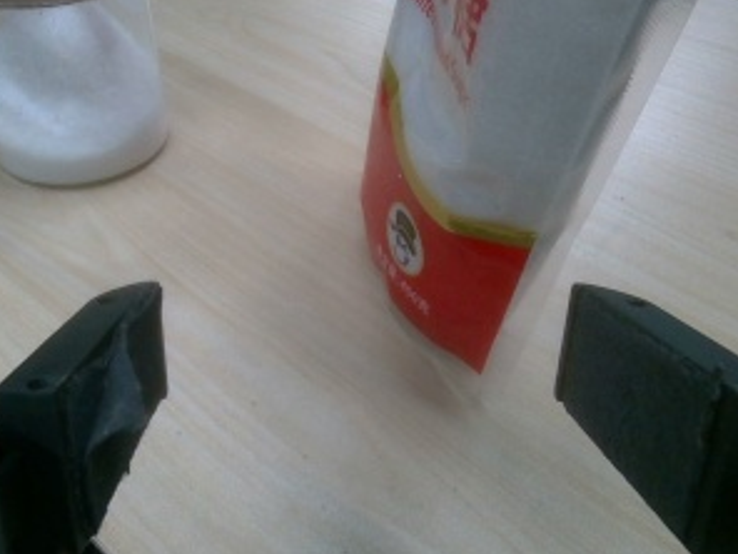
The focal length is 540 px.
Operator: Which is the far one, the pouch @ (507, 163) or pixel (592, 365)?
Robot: the pouch @ (507, 163)
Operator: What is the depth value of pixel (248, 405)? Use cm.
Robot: 16.2 cm
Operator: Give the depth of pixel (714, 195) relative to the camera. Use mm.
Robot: 268 mm
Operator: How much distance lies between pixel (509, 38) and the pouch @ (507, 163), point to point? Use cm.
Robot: 2.6 cm
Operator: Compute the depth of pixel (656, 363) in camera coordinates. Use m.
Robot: 0.080 m
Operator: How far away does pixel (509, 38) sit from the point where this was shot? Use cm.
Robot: 10.8 cm
